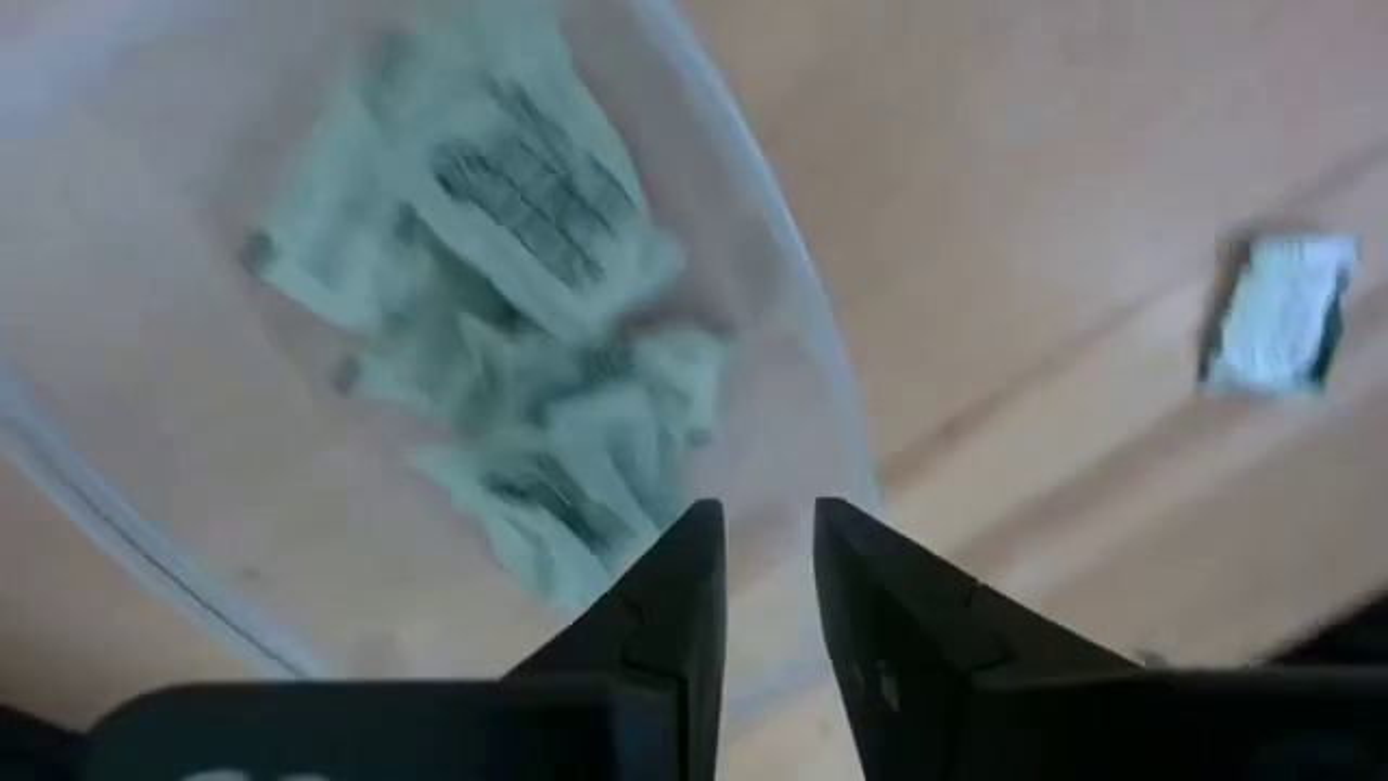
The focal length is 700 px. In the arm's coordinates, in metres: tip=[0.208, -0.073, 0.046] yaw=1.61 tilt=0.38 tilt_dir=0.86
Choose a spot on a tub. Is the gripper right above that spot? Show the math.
Tub: pixel (131, 521)
Where the gripper would land: (693, 382)
Offset right in the image ≈ -0.111 m
Offset up in the image ≈ -0.017 m
Image right, in the arm's axes = (cos(yaw), sin(yaw)) = (cos(1.61), sin(1.61)) = (-0.039, 0.999)
Image up, in the arm's axes = (-sin(yaw), cos(yaw)) = (-0.999, -0.039)
Move = offset right * image right + offset up * image up = -0.111 * (-0.039, 0.999) + (-0.017) * (-0.999, -0.039) = (0.021, -0.110) m
New position = tip + move = (0.208, -0.073) + (0.021, -0.110) = (0.229, -0.183) m
Distance to move = sqrt(0.021^2 + (-0.110)^2) = 0.112 m
Lined up (within 0.02 m)? 0.112 >= 0.02, so no
